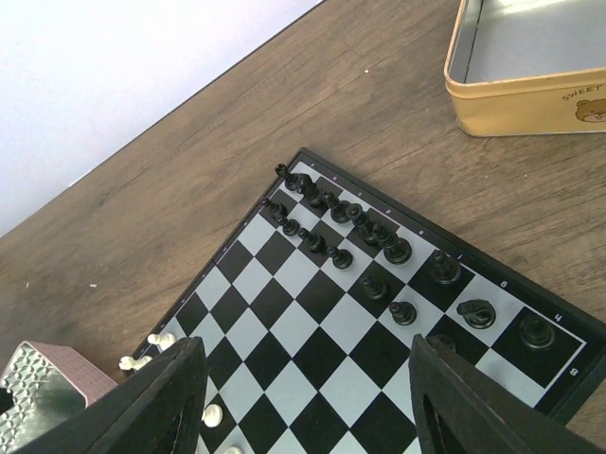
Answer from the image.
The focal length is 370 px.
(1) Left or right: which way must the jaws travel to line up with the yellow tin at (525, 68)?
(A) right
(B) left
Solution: A
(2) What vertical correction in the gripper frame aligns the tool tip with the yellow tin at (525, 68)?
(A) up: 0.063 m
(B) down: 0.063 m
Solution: A
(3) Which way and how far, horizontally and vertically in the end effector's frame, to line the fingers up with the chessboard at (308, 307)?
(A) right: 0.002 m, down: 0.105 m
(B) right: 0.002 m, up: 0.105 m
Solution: A
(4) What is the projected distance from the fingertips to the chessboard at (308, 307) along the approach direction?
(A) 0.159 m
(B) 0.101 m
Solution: A
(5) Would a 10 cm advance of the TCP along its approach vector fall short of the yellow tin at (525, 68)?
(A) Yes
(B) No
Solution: A
